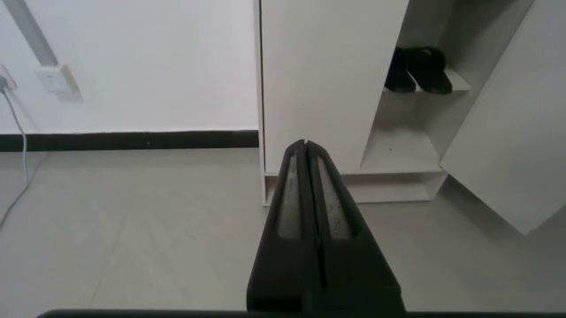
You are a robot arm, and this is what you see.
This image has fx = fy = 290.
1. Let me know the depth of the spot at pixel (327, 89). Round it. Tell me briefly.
In this image, the depth of the spot at pixel (327, 89) is roughly 65 centimetres.
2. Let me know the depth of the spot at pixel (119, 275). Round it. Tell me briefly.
In this image, the depth of the spot at pixel (119, 275) is roughly 79 centimetres.
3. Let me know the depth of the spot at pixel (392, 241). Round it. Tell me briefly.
In this image, the depth of the spot at pixel (392, 241) is roughly 88 centimetres.
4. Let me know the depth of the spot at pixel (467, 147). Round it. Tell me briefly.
In this image, the depth of the spot at pixel (467, 147) is roughly 77 centimetres.
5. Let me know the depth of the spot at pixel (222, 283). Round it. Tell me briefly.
In this image, the depth of the spot at pixel (222, 283) is roughly 78 centimetres.
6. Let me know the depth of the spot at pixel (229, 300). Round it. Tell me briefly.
In this image, the depth of the spot at pixel (229, 300) is roughly 75 centimetres.
